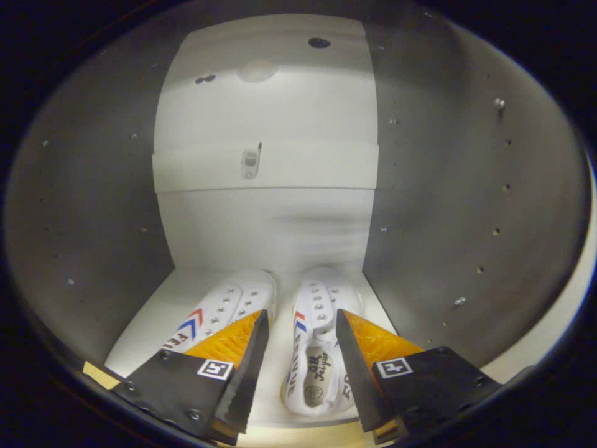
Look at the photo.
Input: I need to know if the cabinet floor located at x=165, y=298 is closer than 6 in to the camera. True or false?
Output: false
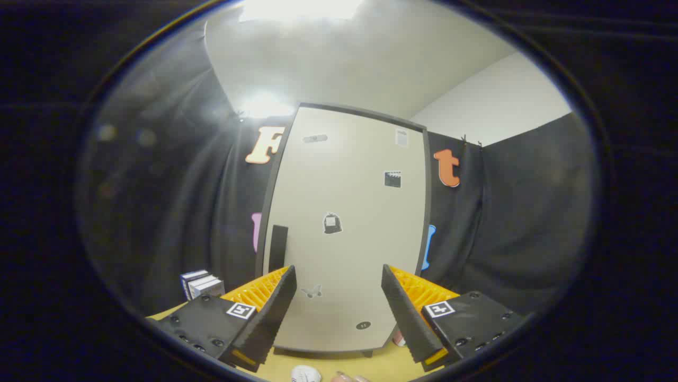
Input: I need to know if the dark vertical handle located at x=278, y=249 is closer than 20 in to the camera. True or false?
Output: true
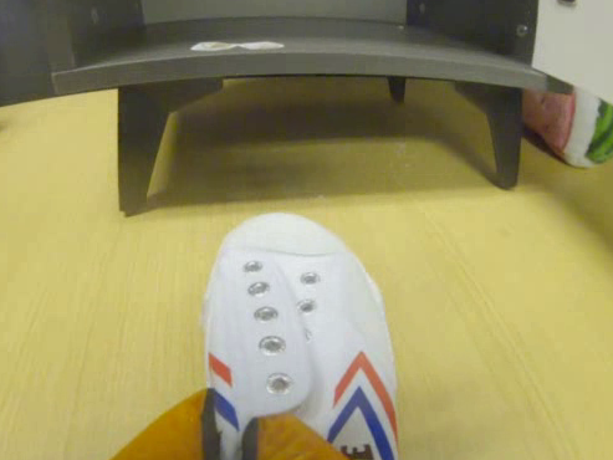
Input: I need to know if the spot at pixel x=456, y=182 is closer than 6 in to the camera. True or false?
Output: false
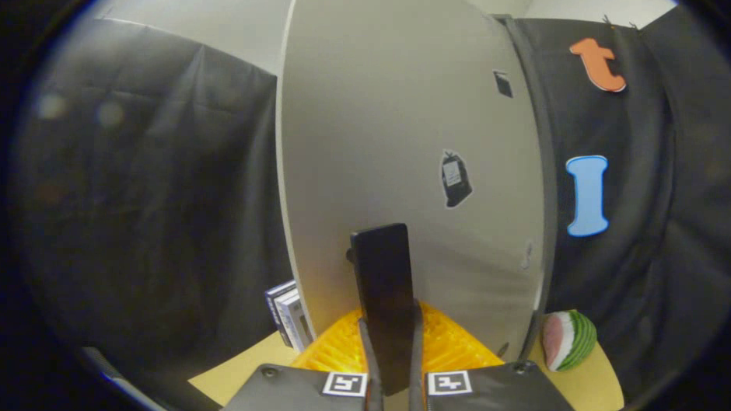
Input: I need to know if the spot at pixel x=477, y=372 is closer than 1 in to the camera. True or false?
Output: false
